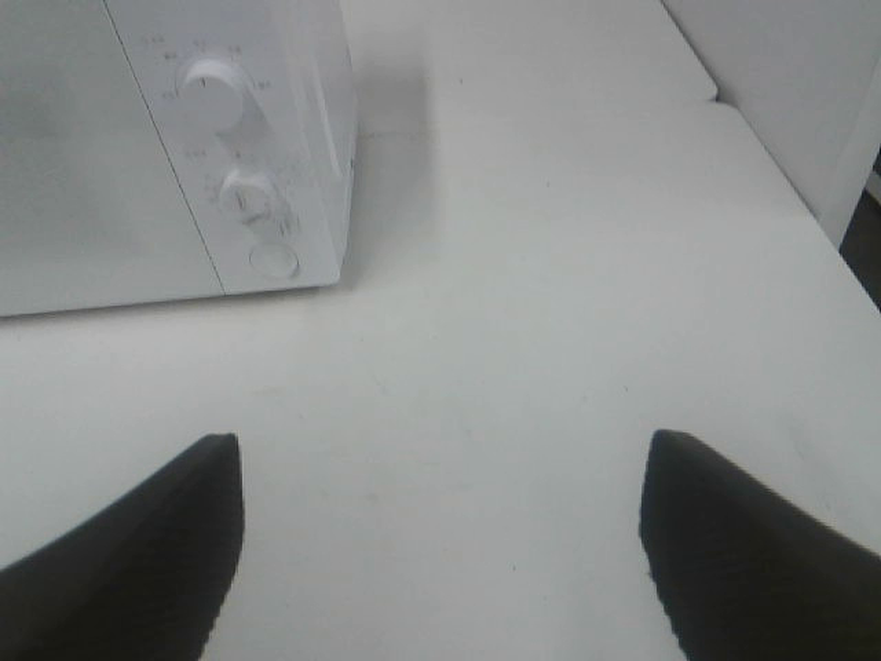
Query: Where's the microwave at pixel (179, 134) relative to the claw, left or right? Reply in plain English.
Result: The side of the gripper that the microwave is on is the left.
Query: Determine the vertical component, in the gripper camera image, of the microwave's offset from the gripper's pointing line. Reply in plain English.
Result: To bring the jaws onto the microwave vertically in the wrist view, the gripper should travel 1.6 centimetres up.
